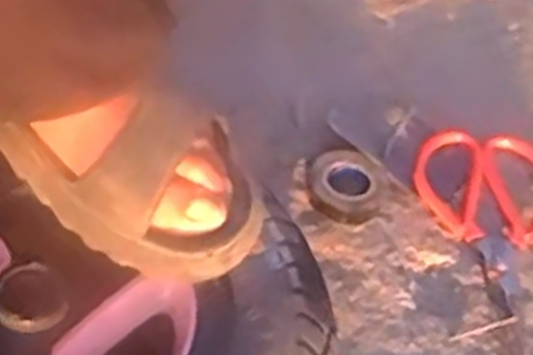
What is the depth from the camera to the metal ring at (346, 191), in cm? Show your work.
Edges: (306, 184), (385, 184)
Real size across the view ≈ 5.8 cm
Size in the image = 385 - 306 = 79 px
Focal length ≈ 1000 px
Distance from the camera = focal length × real size / size in the image = 1000 × 5.8 / 79 = 73.4 cm
